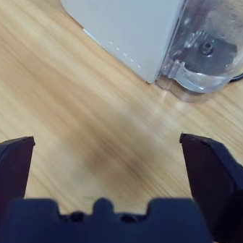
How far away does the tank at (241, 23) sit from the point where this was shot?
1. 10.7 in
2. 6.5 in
2.
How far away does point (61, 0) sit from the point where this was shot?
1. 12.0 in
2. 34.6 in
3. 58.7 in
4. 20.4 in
1.
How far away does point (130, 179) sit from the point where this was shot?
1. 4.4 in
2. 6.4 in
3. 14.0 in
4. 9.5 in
4.
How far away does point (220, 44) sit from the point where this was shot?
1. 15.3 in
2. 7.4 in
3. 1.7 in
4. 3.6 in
2.
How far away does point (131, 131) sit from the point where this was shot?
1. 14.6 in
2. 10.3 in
2.
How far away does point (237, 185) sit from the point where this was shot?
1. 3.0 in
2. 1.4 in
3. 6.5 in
1.
